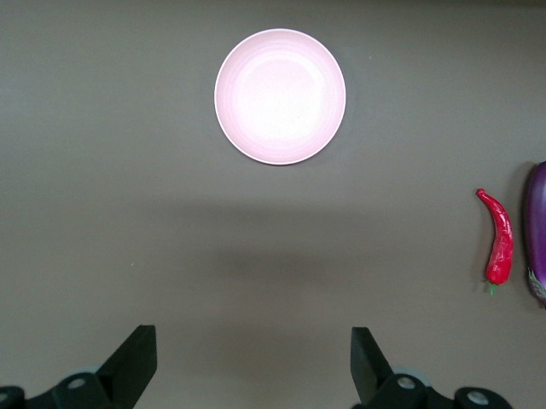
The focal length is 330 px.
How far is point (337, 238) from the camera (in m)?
0.553
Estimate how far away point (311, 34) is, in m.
0.504
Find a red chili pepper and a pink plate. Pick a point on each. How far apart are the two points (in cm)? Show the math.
Red chili pepper: pixel (499, 264), depth ≈ 53.6 cm
Pink plate: pixel (279, 91), depth ≈ 51.0 cm
Offset across the image ≈ 45.2 cm
Depth offset = 53.6 − 51.0 = 2.6 cm
Total distance = √(offset across the image² + depth offset²) = √(45.2² + 2.6²) = 45.3 cm
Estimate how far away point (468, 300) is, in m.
0.569
